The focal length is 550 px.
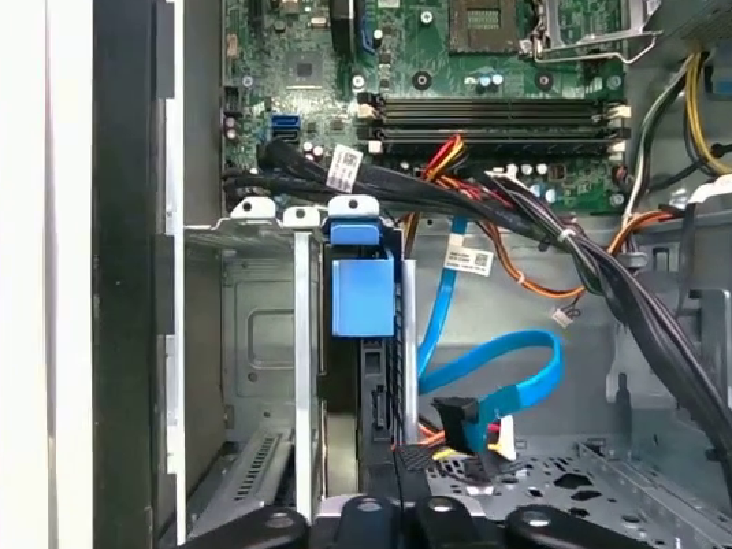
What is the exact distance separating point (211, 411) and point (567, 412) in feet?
0.713

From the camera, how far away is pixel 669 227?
0.279 meters

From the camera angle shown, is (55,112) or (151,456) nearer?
(151,456)

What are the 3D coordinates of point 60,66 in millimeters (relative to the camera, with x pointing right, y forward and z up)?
(-195, 338, 133)

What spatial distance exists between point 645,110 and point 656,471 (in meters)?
0.217

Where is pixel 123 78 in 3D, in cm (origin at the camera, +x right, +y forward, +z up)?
(-7.5, 16.5, 6.1)

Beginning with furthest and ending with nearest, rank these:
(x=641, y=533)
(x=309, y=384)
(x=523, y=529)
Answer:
(x=641, y=533) > (x=309, y=384) > (x=523, y=529)

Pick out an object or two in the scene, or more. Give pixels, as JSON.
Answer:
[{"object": "flat blue data cable", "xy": [495, 397]}]

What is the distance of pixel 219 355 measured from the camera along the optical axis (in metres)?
0.327

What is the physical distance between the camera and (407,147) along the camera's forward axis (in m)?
0.302

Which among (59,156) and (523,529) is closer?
(523,529)

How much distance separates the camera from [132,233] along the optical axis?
16.6cm

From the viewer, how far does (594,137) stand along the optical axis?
1.051ft

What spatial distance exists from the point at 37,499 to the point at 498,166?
1.156 feet

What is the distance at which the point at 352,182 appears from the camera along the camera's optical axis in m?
0.255

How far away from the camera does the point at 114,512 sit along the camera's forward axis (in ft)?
0.546

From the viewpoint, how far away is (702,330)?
33.4 centimetres

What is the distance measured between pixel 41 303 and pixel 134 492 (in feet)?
0.730
